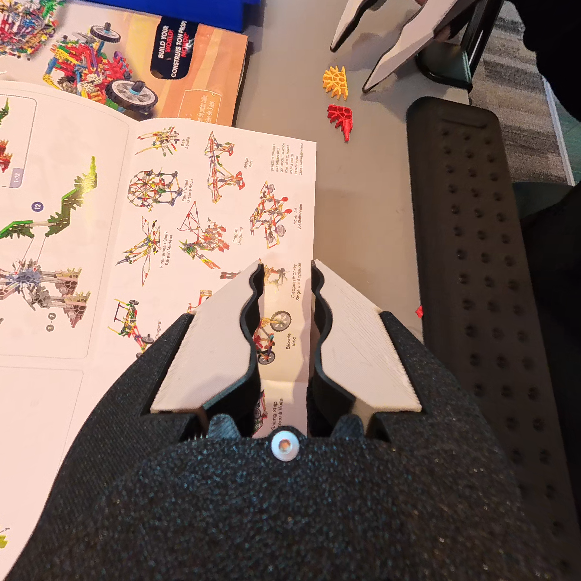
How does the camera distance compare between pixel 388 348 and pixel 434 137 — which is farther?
pixel 434 137

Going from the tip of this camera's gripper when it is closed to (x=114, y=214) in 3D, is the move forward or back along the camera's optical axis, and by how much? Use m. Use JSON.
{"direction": "forward", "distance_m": 0.024}

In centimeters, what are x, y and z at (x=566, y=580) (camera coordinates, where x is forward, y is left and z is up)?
(15.7, -17.8, -18.7)

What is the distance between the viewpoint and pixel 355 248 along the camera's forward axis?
0.215 m

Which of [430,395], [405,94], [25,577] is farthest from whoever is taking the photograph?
[405,94]

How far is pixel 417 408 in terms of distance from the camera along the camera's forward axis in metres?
0.062

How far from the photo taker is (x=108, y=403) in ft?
0.208

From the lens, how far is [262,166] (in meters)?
0.190

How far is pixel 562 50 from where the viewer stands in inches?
9.94

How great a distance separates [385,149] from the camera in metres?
0.246

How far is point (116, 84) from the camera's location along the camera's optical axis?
0.685ft

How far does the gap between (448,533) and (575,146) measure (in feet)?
7.793

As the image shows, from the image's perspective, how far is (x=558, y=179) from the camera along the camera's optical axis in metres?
1.386

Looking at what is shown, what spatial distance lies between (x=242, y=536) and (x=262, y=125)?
0.273 metres

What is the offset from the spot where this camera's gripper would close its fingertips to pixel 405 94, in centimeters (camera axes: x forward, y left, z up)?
(11.6, -12.5, 19.9)

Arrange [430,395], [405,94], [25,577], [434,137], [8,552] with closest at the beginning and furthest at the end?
[25,577] → [430,395] → [8,552] → [434,137] → [405,94]

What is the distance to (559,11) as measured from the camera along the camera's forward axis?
0.234m

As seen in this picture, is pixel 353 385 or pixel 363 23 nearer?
pixel 353 385

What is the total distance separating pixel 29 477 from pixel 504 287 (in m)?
0.357

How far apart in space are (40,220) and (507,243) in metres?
0.365

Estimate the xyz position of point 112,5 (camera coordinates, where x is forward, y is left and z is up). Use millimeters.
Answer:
(235, 171, 274)

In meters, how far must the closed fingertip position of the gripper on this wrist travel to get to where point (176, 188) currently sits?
0.107

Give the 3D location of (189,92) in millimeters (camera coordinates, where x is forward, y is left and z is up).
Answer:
(208, 86, 169)

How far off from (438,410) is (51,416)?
0.697ft

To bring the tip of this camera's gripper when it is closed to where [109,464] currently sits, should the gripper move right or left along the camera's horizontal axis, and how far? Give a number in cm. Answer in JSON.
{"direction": "left", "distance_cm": 3.9}

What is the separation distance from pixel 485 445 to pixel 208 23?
379mm
